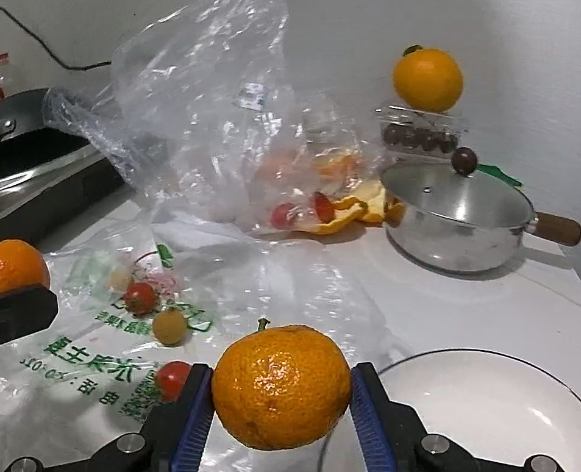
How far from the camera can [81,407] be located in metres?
0.203

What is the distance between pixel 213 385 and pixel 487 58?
2.037ft

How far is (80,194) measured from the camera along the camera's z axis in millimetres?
433

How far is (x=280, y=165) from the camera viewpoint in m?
0.373

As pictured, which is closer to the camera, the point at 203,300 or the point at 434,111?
the point at 203,300

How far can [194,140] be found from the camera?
0.364 m

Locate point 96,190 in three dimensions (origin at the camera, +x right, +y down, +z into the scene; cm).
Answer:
(-26.6, -6.8, 46.6)

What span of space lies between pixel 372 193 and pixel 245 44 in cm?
22.4

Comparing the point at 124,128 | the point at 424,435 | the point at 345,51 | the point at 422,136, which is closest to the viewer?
the point at 424,435

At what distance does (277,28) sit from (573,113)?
521 millimetres

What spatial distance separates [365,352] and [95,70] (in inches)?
29.14

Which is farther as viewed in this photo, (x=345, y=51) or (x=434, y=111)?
(x=345, y=51)

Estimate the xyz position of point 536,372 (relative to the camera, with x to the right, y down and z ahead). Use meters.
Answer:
(0.158, 0.082, 0.190)

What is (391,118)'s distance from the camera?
0.498m

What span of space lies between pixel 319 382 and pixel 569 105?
2.207ft

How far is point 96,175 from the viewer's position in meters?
0.448

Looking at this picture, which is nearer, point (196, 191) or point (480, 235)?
point (480, 235)

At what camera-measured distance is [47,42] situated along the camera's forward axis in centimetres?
62.4

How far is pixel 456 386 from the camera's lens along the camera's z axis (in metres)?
0.205

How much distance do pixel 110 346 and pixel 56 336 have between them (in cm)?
5.5

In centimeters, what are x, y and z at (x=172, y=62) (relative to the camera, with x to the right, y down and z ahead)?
(-11.3, -17.1, 32.6)

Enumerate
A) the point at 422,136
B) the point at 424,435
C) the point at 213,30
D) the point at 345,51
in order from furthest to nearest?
the point at 345,51 → the point at 422,136 → the point at 213,30 → the point at 424,435

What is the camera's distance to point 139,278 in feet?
0.971
